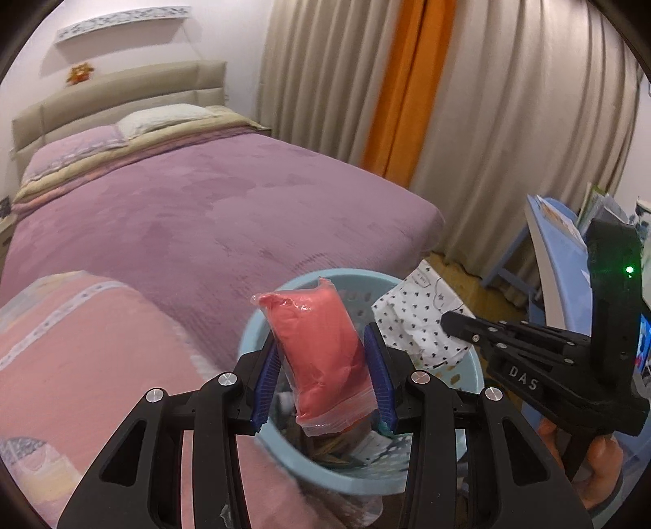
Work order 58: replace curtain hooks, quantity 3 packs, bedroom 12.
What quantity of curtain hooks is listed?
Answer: 3 packs
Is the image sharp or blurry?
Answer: Mostly sharp
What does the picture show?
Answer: A black gripper holds a pink plastic packet over a light blue basket in a bedroom, with a large bed covered in purple behind it.
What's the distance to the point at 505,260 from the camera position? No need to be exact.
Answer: 135 cm
